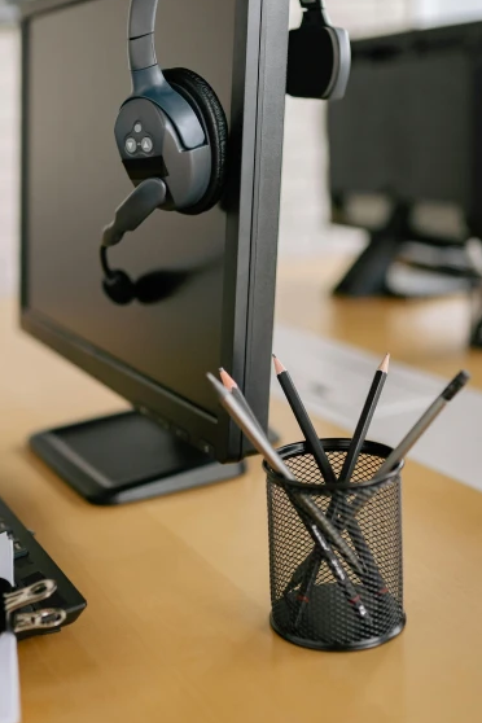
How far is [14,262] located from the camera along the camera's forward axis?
3085 mm

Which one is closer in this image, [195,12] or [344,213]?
[195,12]

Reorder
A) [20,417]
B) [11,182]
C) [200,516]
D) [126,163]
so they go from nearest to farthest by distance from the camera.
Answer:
[126,163], [200,516], [20,417], [11,182]

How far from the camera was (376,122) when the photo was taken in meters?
1.71

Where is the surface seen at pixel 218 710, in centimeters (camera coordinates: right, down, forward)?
(-1, 20, 60)

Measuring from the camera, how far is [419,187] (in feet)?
5.36

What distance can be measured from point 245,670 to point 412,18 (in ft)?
10.9

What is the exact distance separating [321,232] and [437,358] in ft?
7.32

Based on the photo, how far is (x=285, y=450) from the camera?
0.70 metres

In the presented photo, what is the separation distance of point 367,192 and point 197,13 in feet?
3.52

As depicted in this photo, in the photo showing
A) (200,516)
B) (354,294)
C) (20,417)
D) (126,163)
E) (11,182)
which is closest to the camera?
(126,163)

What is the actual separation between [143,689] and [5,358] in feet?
2.98

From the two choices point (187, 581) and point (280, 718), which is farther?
point (187, 581)

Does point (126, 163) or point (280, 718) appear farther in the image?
point (126, 163)

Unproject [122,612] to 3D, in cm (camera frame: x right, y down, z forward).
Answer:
(-8, 18, 72)

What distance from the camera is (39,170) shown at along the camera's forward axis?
3.79 ft

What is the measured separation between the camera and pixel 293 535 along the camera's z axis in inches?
25.9

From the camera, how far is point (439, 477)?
94cm

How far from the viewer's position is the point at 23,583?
27.0 inches

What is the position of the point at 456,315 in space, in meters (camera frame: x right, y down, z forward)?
(0.36, -0.08, 1.68)

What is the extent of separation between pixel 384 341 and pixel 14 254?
1.85 m

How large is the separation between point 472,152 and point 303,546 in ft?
3.18

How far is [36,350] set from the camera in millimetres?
1498
